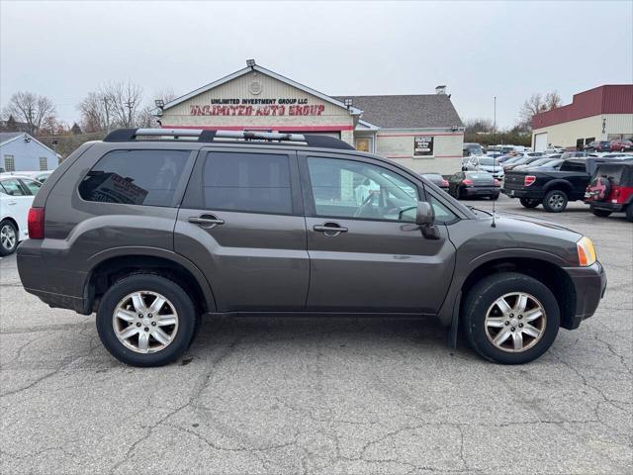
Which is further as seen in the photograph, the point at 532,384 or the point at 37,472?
the point at 532,384

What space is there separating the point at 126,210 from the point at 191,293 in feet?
2.89

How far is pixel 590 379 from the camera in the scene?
362 centimetres

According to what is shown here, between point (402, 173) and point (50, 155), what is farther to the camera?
point (50, 155)

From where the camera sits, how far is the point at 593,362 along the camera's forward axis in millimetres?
3932

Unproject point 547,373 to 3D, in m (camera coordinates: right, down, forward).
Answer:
(1.91, 1.13, 3.72)

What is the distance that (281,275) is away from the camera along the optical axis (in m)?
3.69

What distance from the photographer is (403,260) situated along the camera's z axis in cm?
372

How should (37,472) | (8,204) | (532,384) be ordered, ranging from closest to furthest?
(37,472) < (532,384) < (8,204)

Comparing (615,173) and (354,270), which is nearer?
(354,270)

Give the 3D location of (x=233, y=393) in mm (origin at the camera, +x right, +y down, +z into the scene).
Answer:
(-620, 1170, 3377)

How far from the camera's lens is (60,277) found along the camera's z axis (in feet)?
12.2

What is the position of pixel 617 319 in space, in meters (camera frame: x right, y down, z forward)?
(3.37, 0.91, 5.03)

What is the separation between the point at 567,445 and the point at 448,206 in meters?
1.94

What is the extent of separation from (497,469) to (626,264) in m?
6.93

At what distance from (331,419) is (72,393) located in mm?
1967

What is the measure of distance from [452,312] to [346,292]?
932 mm

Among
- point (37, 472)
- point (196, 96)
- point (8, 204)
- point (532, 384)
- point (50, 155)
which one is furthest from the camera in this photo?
point (50, 155)

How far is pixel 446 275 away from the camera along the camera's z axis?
12.3ft

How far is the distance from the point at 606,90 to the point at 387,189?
173 ft

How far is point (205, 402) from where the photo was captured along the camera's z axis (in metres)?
3.25

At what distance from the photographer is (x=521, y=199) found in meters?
17.2

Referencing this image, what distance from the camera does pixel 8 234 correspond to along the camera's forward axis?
9.12m
